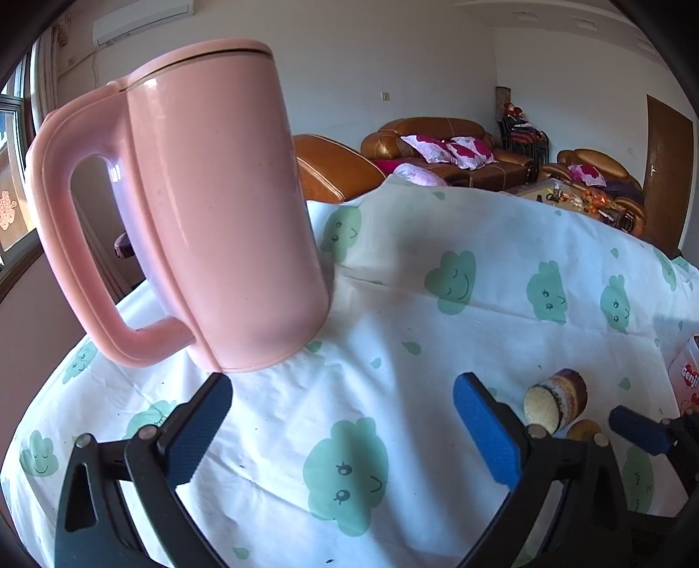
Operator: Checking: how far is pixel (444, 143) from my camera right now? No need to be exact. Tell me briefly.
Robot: Estimated at 207cm.
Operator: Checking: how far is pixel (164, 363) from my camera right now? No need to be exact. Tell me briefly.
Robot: Estimated at 19cm.
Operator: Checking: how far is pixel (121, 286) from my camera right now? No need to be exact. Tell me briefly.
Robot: Estimated at 157cm.
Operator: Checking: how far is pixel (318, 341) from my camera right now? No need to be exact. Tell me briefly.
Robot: Estimated at 20cm.
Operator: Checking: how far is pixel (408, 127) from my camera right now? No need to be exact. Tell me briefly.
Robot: Estimated at 213cm.
